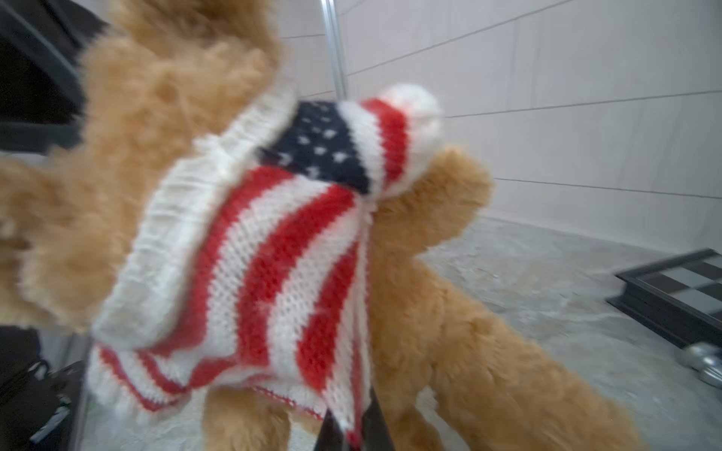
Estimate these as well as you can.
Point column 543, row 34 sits 405 mm from the camera.
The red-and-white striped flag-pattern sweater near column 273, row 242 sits 57 mm from the camera.
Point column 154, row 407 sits 93 mm from the camera.
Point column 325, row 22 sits 703 mm from the camera.
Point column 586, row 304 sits 322 mm from the camera.
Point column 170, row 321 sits 62 mm from the camera.
